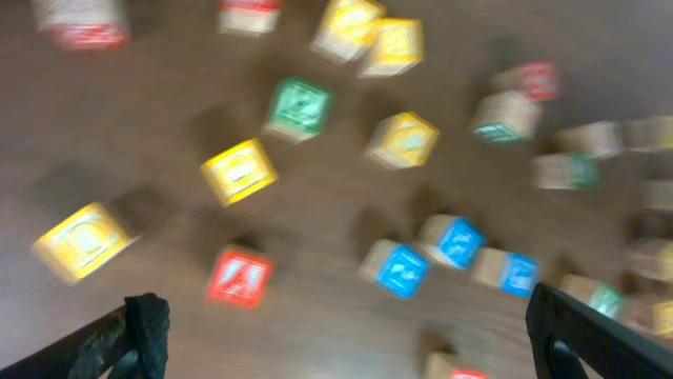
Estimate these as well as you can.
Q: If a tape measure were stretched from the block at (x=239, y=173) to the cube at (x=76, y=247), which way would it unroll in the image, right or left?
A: Left
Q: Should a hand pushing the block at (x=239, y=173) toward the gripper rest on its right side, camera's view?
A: No
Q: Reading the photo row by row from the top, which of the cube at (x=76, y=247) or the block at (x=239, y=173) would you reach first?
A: The block
